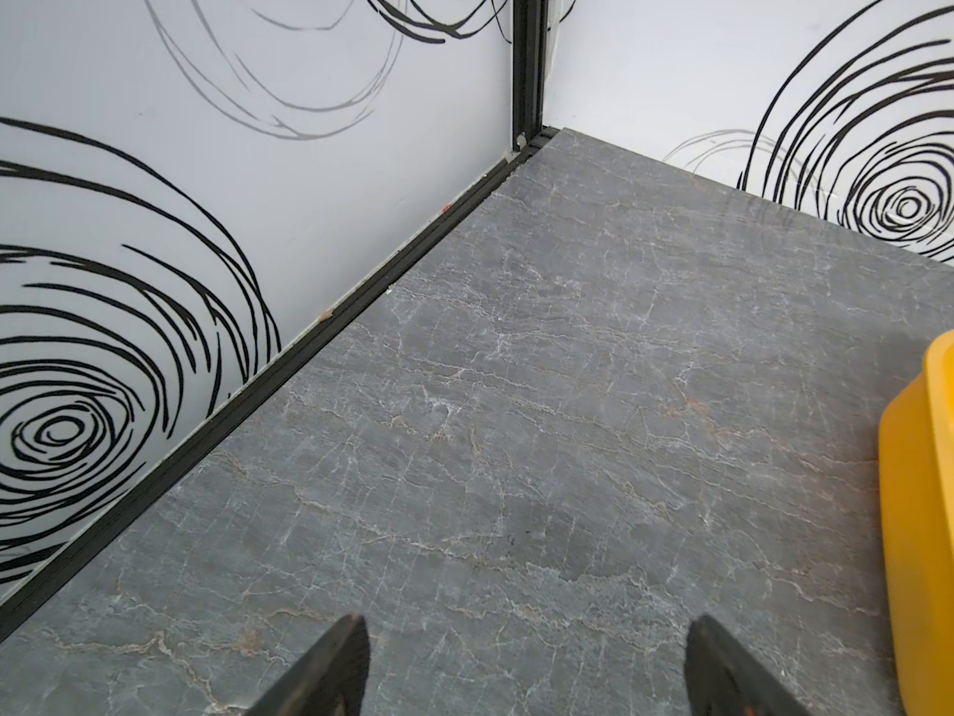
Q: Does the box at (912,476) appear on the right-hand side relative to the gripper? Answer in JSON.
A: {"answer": true}
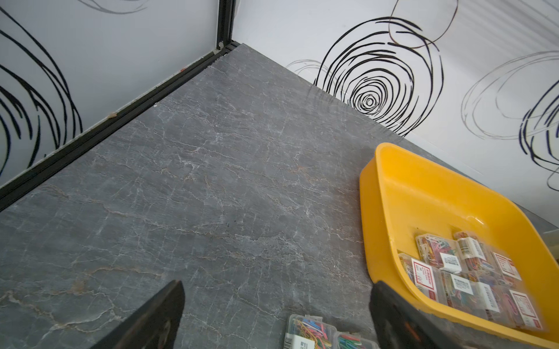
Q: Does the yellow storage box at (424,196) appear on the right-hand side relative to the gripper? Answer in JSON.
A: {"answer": true}
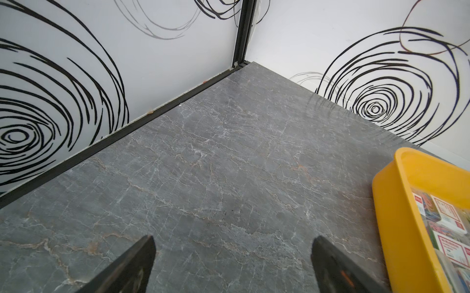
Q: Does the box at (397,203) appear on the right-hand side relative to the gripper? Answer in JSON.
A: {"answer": true}
